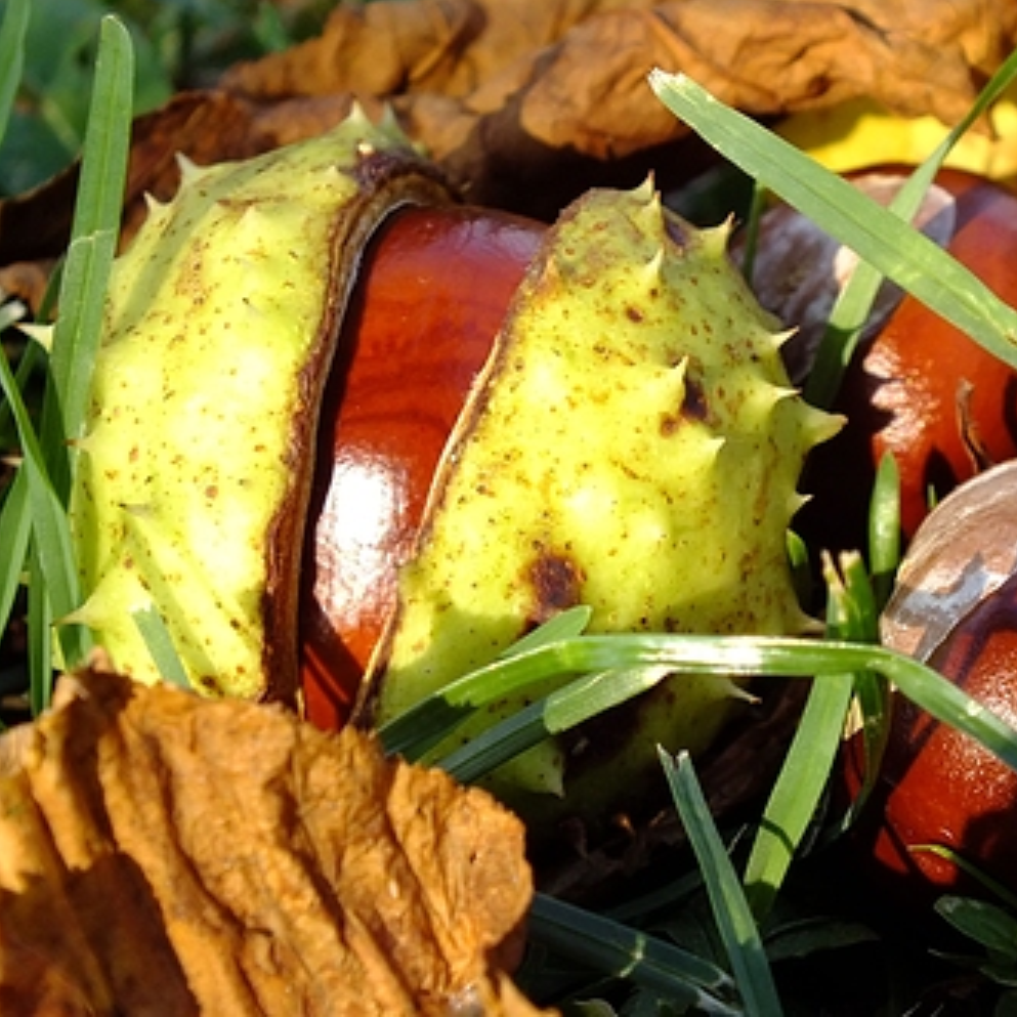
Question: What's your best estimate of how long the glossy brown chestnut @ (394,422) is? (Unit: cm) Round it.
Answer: My estimate is 4 cm.

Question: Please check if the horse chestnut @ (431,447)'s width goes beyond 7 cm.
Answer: No

